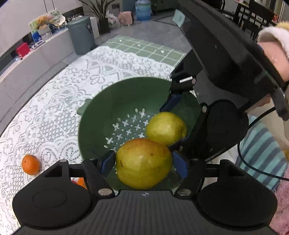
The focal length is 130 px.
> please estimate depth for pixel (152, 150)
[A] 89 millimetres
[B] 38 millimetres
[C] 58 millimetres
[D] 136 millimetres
[D]
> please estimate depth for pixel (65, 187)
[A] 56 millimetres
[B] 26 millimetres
[A]
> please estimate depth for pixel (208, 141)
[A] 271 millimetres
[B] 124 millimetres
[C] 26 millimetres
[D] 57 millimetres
[B]
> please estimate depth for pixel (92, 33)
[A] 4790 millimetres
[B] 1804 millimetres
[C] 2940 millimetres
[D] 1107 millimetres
[D]
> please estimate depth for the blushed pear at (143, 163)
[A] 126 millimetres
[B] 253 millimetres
[A]
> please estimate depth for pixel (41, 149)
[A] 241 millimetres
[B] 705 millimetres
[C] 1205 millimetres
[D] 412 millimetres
[A]
